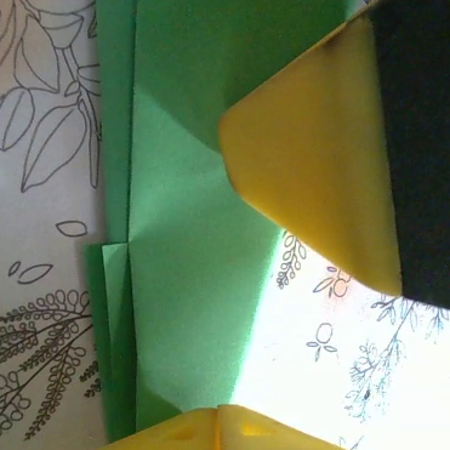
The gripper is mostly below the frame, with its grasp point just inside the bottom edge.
horizontal and vertical gripper correction for the green paper @ (220, 28): Right: 0.0 cm, up: 7.2 cm
the green paper @ (220, 28) camera depth: 9.3 cm
